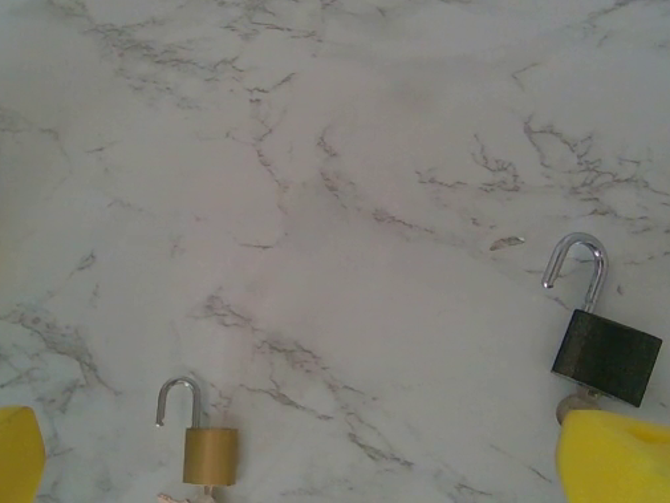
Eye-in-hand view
A hand reaching in from which edge of the photo is less likely to knock the black padlock at (606,356), right or left? Left.
If this photo were rotated 90 degrees clockwise, would the brass padlock at (211,449) be below or above the black padlock at (606,356)? Above.
Trimming the picture strip by strip from its top, does the brass padlock at (211,449) survive longer than the black padlock at (606,356)? Yes.
